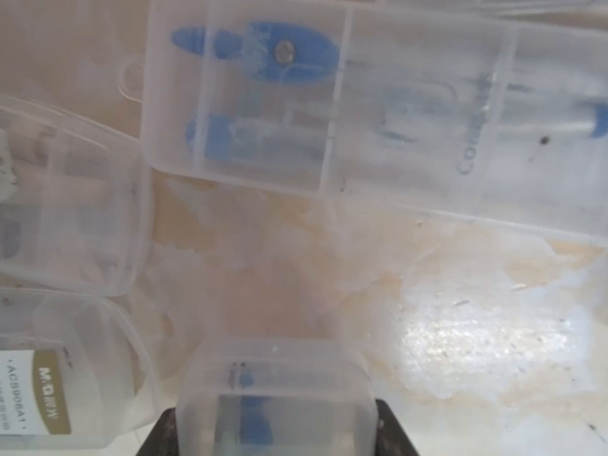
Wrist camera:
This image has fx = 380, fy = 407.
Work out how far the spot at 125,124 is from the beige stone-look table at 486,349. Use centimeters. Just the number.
11.8
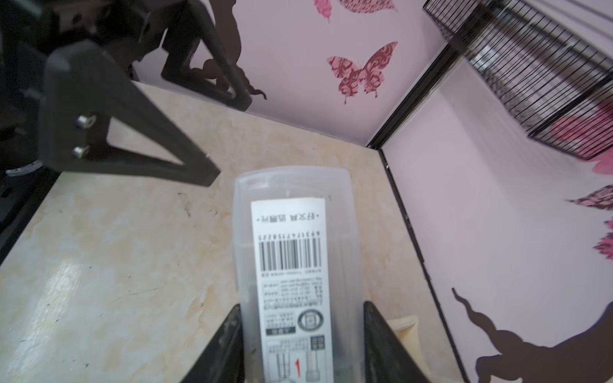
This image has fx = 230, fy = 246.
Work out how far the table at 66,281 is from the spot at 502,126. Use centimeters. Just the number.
76.6
